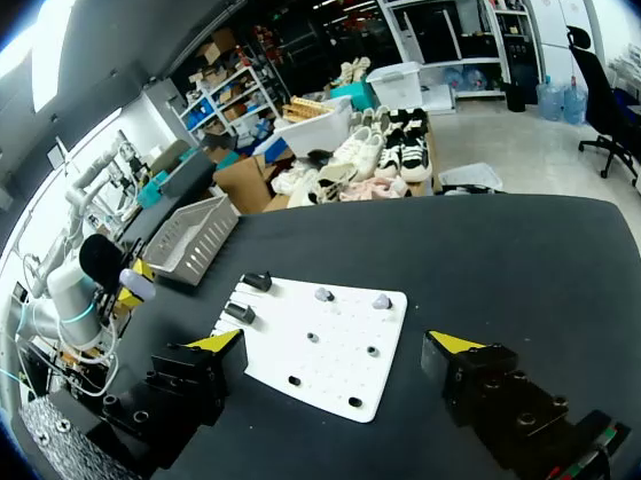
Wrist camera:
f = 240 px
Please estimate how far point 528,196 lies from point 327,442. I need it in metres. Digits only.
0.444
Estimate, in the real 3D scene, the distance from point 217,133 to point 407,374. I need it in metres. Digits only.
4.800
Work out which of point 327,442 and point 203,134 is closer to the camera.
point 327,442
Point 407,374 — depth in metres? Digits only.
0.214
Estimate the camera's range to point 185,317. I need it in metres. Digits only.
0.450
